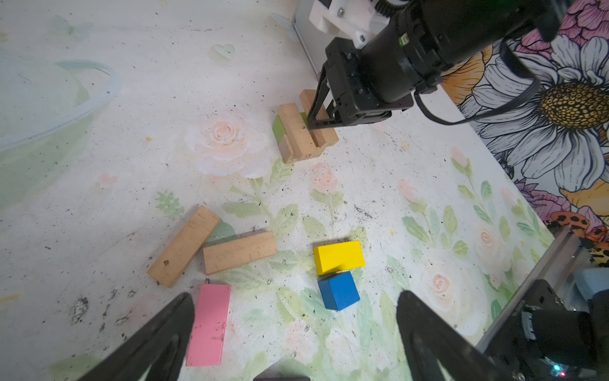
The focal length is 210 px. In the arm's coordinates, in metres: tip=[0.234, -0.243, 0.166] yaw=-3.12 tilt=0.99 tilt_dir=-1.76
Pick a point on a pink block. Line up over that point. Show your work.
Pink block: pixel (206, 345)
Where the gripper would land: (249, 306)
Gap right in the picture ≈ -0.037 m
Gap up in the picture ≈ -0.028 m
Picture right, in the arm's axes = (cos(yaw), sin(yaw)) = (cos(-3.12), sin(-3.12)) = (-1.000, -0.022)
Picture up, in the arm's axes = (-sin(yaw), cos(yaw)) = (0.022, -1.000)
Move = gap right × picture right + gap up × picture up = -0.037 × (-1.000, -0.022) + (-0.028) × (0.022, -1.000) = (0.036, 0.029) m
New position = tip + move = (0.234, -0.243) + (0.036, 0.029) = (0.270, -0.214) m
Length of the move = √(0.036² + 0.029²) = 0.046 m
Lined up already (within 0.02 m)? 0.046 ≥ 0.02, so no
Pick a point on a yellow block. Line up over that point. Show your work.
Yellow block: pixel (339, 257)
Where the gripper would land: (249, 306)
Gap right in the picture ≈ 0.101 m
Gap up in the picture ≈ 0.049 m
Picture right, in the arm's axes = (cos(yaw), sin(yaw)) = (cos(-3.12), sin(-3.12)) = (-1.000, -0.022)
Picture up, in the arm's axes = (-sin(yaw), cos(yaw)) = (0.022, -1.000)
Move = gap right × picture right + gap up × picture up = 0.101 × (-1.000, -0.022) + 0.049 × (0.022, -1.000) = (-0.100, -0.051) m
New position = tip + move = (0.234, -0.243) + (-0.100, -0.051) = (0.134, -0.294) m
Length of the move = √((-0.100)² + (-0.051)²) = 0.112 m
Lined up already (within 0.02 m)? 0.112 ≥ 0.02, so no
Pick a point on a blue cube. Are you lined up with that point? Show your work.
Blue cube: pixel (337, 286)
Where the gripper would land: (249, 306)
Gap right in the picture ≈ 0.087 m
Gap up in the picture ≈ 0.017 m
Picture right, in the arm's axes = (cos(yaw), sin(yaw)) = (cos(-3.12), sin(-3.12)) = (-1.000, -0.022)
Picture up, in the arm's axes = (-sin(yaw), cos(yaw)) = (0.022, -1.000)
Move = gap right × picture right + gap up × picture up = 0.087 × (-1.000, -0.022) + 0.017 × (0.022, -1.000) = (-0.087, -0.019) m
New position = tip + move = (0.234, -0.243) + (-0.087, -0.019) = (0.147, -0.262) m
Length of the move = √((-0.087)² + (-0.019)²) = 0.089 m
Lined up (within 0.02 m)? 0.089 ≥ 0.02, so no
